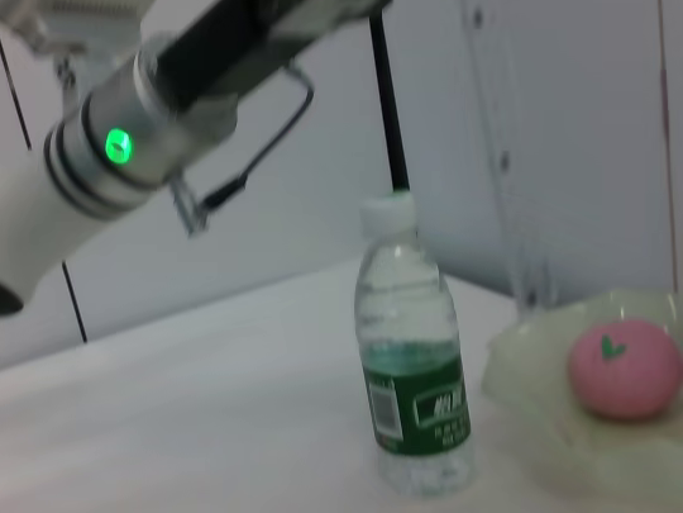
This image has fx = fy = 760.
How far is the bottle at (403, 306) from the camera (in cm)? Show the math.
Actual span ≈ 18.1 cm
Opposite edges: (388, 198), (430, 495)
Apparent span = √((430 − 388)² + (495 − 198)²) = 300 px
Depth = focal length × actual span ÷ apparent span = 760 × 18.1 ÷ 300 = 45.9 cm
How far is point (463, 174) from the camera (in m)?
0.811
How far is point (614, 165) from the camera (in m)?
0.605
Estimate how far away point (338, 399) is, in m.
0.603
